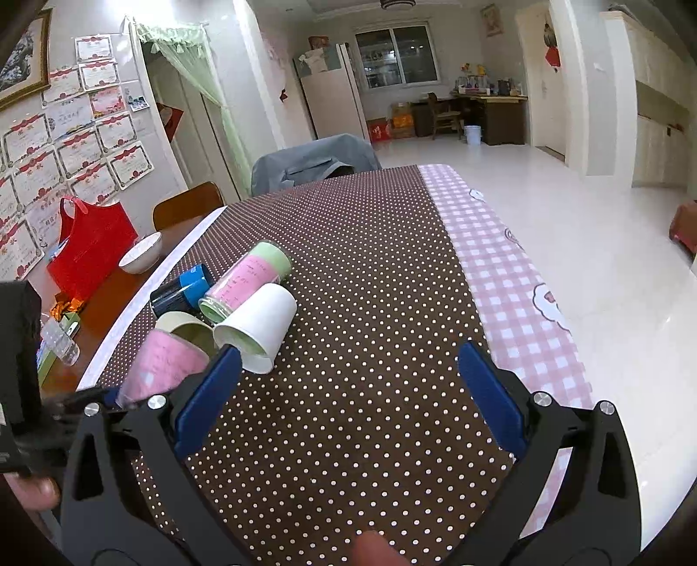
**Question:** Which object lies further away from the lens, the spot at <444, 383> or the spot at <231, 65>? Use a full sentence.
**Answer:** As for the spot at <444, 383> and the spot at <231, 65>, the farther away is the spot at <231, 65>.

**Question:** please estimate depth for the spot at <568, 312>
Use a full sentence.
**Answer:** Looking through the camera, the spot at <568, 312> is about 98 cm away.

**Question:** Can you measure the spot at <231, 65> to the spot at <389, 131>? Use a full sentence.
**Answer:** Between the spot at <231, 65> and the spot at <389, 131>, the distance is 319 cm.

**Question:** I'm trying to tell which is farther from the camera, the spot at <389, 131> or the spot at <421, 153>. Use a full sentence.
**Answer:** Between the spot at <421, 153> and the spot at <389, 131>, the one that lies farther from the camera is the spot at <389, 131>.

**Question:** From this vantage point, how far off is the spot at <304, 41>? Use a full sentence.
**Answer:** By my estimate, the spot at <304, 41> is 304 cm from the camera.

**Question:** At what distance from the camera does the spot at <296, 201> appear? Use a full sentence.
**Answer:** The distance from the camera to the spot at <296, 201> is 66 cm.

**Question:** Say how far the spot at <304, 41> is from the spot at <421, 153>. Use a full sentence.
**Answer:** The segment joining the spot at <304, 41> and the spot at <421, 153> has a length of 265 cm.

